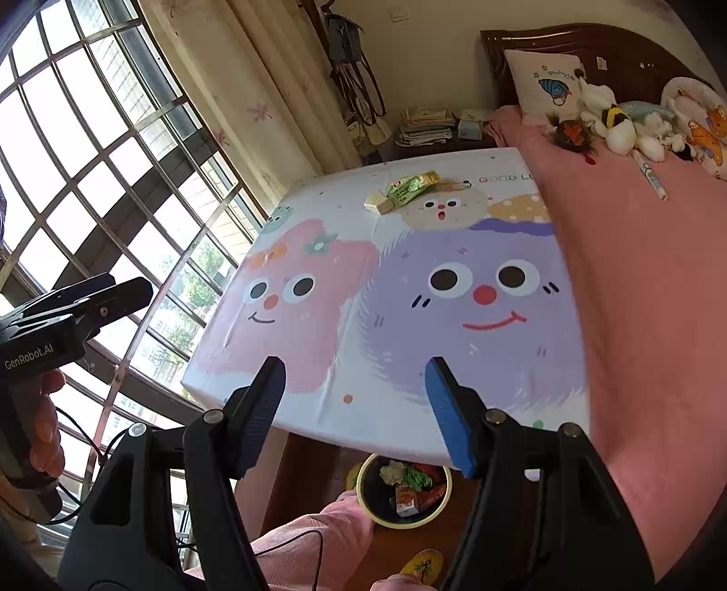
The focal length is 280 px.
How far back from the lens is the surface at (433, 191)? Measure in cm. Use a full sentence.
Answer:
Relative to the camera, the surface at (433, 191) sits at a depth of 57.5 cm.
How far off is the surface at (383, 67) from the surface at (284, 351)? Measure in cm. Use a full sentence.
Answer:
A straight line from the surface at (284, 351) to the surface at (383, 67) would be 142.2 cm long.
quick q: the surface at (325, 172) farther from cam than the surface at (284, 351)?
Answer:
Yep.
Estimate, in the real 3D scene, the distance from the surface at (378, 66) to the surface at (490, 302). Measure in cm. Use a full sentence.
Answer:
In the real scene, the surface at (378, 66) and the surface at (490, 302) are separated by 137.3 cm, point to point.
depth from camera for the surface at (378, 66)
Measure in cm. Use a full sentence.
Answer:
The surface at (378, 66) has a depth from the camera of 110.8 cm.
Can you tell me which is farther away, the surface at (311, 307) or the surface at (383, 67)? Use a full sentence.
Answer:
Between the surface at (311, 307) and the surface at (383, 67), the object deeper in the scene is the surface at (383, 67).
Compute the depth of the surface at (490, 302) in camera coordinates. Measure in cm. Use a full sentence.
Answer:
The distance from the camera to the surface at (490, 302) is 37.0 cm.
